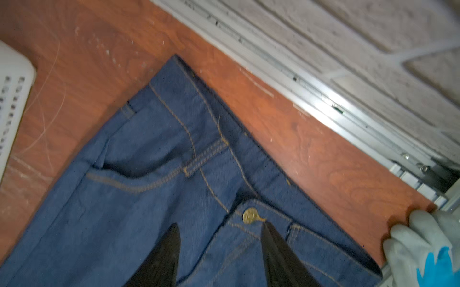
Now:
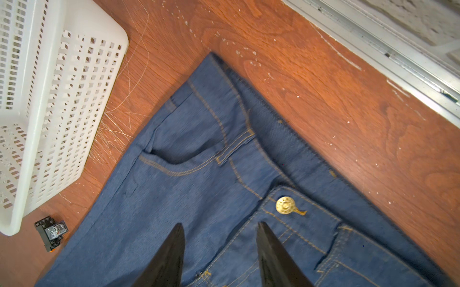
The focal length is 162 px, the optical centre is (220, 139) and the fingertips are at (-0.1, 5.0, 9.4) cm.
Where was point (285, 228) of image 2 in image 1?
[248, 235]
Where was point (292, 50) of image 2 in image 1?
[217, 80]
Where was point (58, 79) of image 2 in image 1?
out of view
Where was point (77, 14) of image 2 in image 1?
out of view
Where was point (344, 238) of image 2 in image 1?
[295, 235]
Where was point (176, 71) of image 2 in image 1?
[103, 103]
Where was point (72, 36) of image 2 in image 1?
out of view
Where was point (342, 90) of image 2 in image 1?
[262, 114]
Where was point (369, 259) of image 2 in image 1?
[313, 250]
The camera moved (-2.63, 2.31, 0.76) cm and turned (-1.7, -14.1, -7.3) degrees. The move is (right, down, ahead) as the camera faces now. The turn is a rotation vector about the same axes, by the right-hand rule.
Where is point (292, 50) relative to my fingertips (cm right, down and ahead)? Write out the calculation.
In image 1: (217, 80)
Lens distortion: small
Corrected for the turn = (217, 80) rotated by (1.7, 14.1, 7.3) degrees = (266, 75)
Shift in x = 266 - 292 = -26 px
Pixels from centre = 266 - 220 = 46 px
Depth = (focal length * move right - pixels from centre * move ahead) / shift = (162 * (-2.63) - 46 * 0.76) / (-26) = (-426.06 - 34.96) / (-26) = -461.02 / (-26) = 17.7 cm
Right of the camera ≈ 7.9 cm
Down from the camera ≈ -9.3 cm
From the fingertips = (right, down, depth) - fingertips = (7.9, -9.3, 17.7) - (-0.1, 5.0, 9.4) = (8.0, -14.3, 8.3) cm
Would the fingertips close on that exact spot? no
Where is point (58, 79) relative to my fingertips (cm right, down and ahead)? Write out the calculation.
In image 1: out of view, so can't triangulate
Depth ≈ 16.8 cm
Right of the camera ≈ -16.8 cm
Down from the camera ≈ -5.9 cm
From the fingertips = (right, down, depth) - fingertips = (-16.8, -5.9, 16.8) - (-0.1, 5.0, 9.4) = (-16.7, -10.9, 7.4) cm
Would the fingertips close on that exact spot? no
